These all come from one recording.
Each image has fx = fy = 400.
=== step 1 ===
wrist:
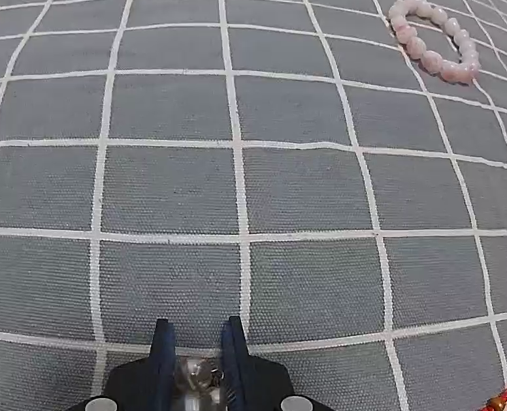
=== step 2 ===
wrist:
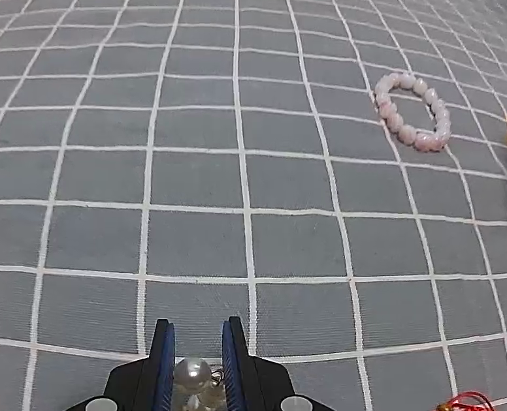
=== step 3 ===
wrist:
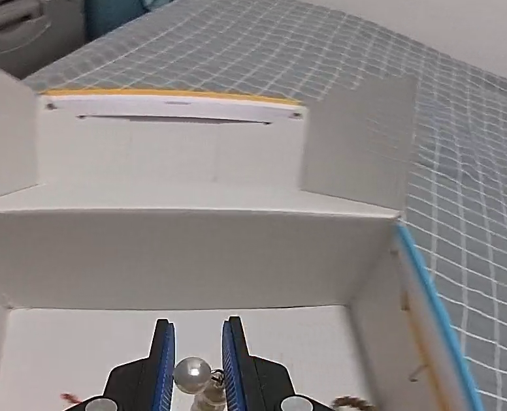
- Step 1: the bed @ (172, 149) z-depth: 144 mm.
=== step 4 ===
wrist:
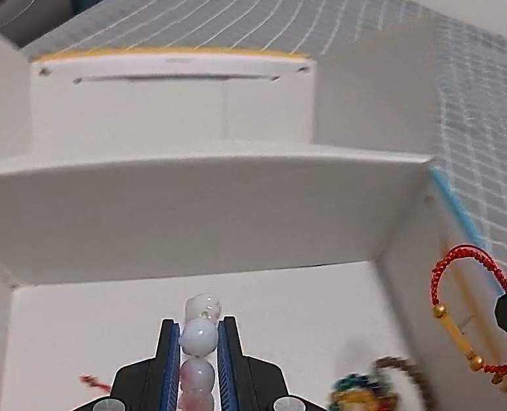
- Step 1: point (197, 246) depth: 128 mm.
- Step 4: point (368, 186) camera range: 291 mm.
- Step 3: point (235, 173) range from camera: 505 mm.
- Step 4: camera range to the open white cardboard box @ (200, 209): 270 mm.
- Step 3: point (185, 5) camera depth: 1022 mm.
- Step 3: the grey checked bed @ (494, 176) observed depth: 696 mm.
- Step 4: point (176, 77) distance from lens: 445 mm.
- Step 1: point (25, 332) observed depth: 105 mm.
